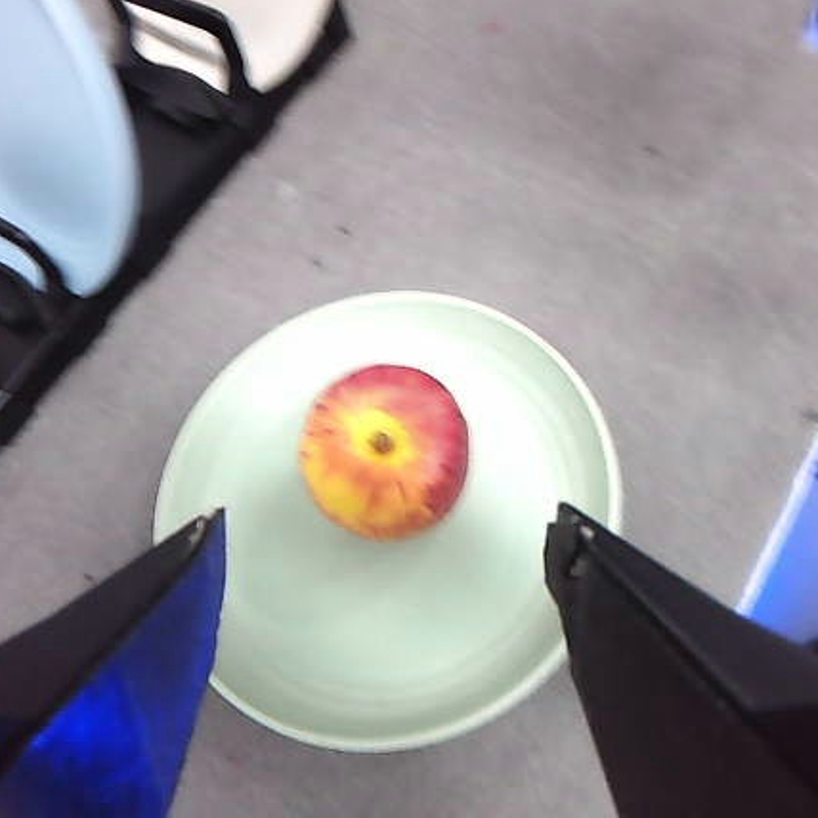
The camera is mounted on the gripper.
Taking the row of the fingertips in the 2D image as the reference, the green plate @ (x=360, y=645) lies below it.
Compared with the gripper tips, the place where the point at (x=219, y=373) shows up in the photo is higher.
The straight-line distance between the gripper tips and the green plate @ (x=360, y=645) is 254 millimeters.
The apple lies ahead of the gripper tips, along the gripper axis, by 184 millimeters.
